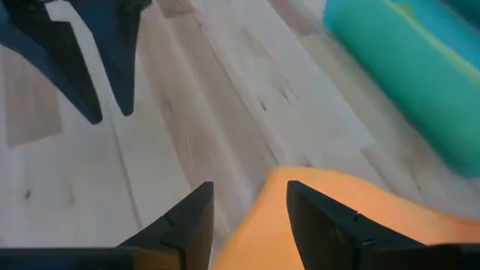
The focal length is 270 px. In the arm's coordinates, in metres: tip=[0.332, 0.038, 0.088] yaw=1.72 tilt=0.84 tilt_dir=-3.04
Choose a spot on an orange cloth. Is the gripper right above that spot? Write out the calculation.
Orange cloth: pixel (259, 265)
Spot straight below the gripper: (232, 233)
Error right in the image ≈ 0.019 m
Error up in the image ≈ -0.023 m
Image right, in the arm's axes = (cos(yaw), sin(yaw)) = (cos(1.72), sin(1.72)) = (-0.149, 0.989)
Image up, in the arm's axes = (-sin(yaw), cos(yaw)) = (-0.989, -0.149)
Move = error right × image right + error up × image up = 0.019 × (-0.149, 0.989) + (-0.023) × (-0.989, -0.149) = (0.020, 0.022) m
Target = tip + move = (0.332, 0.038) + (0.020, 0.022) = (0.352, 0.060) m
Length of the move = √(0.020² + 0.022²) = 0.030 m
Lined up (within 0.02 m)? 0.030 ≥ 0.02, so no
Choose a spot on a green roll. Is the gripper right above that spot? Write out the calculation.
Green roll: pixel (431, 81)
Spot straight below the gripper: (232, 233)
Error right in the image ≈ 0.173 m
Error up in the image ≈ 0.122 m
Image right, in the arm's axes = (cos(yaw), sin(yaw)) = (cos(1.72), sin(1.72)) = (-0.149, 0.989)
Image up, in the arm's axes = (-sin(yaw), cos(yaw)) = (-0.989, -0.149)
Move = error right × image right + error up × image up = 0.173 × (-0.149, 0.989) + 0.122 × (-0.989, -0.149) = (-0.146, 0.153) m
Target = tip + move = (0.332, 0.038) + (-0.146, 0.153) = (0.186, 0.191) m
Length of the move = √((-0.146)² + 0.153²) = 0.211 m
Lined up (within 0.02 m)? 0.211 ≥ 0.02, so no
